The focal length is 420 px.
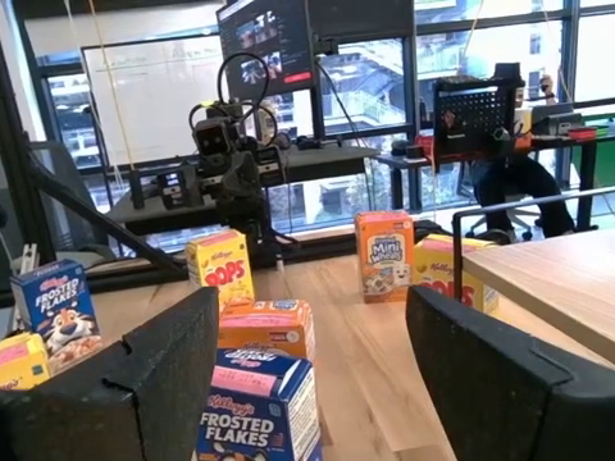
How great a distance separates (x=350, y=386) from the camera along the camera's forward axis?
0.424 m

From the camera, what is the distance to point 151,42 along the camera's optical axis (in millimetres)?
3032

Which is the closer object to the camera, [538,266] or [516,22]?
[538,266]

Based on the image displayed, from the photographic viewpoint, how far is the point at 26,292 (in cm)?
45.7

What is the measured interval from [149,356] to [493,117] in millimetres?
2597

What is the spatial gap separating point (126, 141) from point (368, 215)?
3.027 m

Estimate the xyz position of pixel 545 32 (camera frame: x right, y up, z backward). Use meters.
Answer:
(1.972, 1.650, -3.586)

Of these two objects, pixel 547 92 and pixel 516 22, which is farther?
pixel 516 22

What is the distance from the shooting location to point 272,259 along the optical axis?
2.514 feet

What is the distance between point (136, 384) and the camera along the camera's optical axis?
2.32 inches

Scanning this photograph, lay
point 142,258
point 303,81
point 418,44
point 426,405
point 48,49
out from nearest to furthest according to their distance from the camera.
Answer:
1. point 426,405
2. point 142,258
3. point 303,81
4. point 48,49
5. point 418,44

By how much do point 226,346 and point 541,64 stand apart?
4174 millimetres

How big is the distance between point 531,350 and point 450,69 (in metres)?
3.933

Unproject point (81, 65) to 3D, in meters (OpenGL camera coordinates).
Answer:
(-1.717, 1.250, -3.022)

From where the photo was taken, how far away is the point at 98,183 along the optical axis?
3.198 m

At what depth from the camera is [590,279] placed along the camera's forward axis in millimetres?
274

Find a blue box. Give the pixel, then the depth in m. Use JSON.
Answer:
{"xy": [259, 412], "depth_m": 0.233}

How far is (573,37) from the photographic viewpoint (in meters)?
3.578
